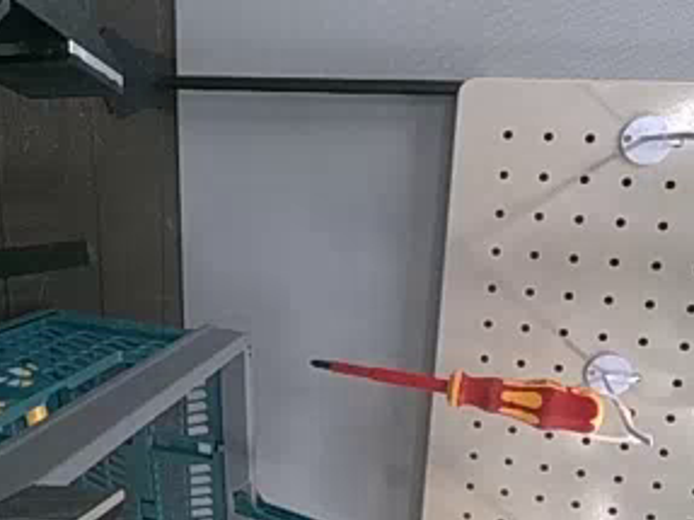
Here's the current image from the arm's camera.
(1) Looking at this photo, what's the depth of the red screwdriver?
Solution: 13.2 inches
